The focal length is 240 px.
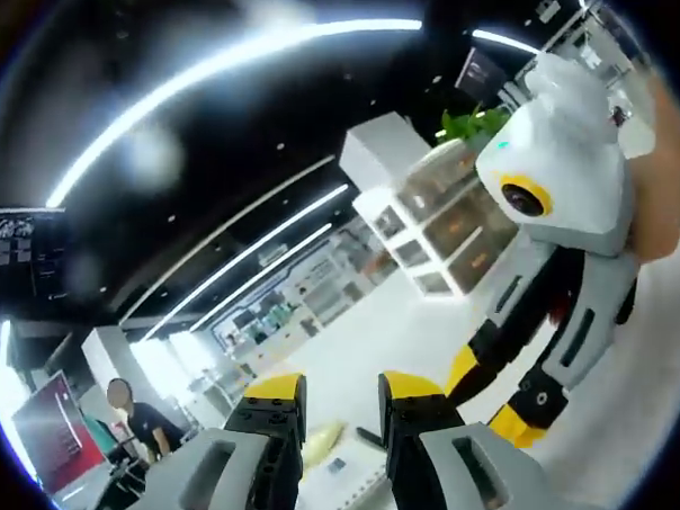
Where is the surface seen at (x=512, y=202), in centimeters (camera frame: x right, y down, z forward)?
(7.8, -2.5, 8.6)

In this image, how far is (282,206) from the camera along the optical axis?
408.2 centimetres

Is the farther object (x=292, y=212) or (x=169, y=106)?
(x=292, y=212)

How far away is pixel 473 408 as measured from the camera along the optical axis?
15.0cm

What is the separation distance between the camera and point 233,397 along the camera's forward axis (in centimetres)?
221.9

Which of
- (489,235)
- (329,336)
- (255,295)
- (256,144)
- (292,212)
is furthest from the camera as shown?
(255,295)

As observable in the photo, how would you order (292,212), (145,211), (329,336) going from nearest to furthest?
(329,336), (145,211), (292,212)

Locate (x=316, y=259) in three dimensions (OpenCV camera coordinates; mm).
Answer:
(-525, 101, 5431)

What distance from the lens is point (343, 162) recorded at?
394.1 centimetres

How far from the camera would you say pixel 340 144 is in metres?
3.642

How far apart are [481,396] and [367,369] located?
9.65 inches

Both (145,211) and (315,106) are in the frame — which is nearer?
(145,211)

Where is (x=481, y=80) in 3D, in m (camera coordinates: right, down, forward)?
(1.132, -1.416, 1.280)

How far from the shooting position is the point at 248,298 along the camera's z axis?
5107 mm

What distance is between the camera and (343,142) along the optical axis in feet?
11.887

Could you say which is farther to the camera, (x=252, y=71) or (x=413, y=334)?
(x=252, y=71)

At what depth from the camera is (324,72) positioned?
2192 mm

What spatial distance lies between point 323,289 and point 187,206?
6.573 feet

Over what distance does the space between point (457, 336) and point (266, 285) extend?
529.5cm

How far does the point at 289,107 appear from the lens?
239.6 centimetres

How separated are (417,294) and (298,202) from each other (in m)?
4.037

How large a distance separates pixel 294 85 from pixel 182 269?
325.6 centimetres

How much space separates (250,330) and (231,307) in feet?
2.244
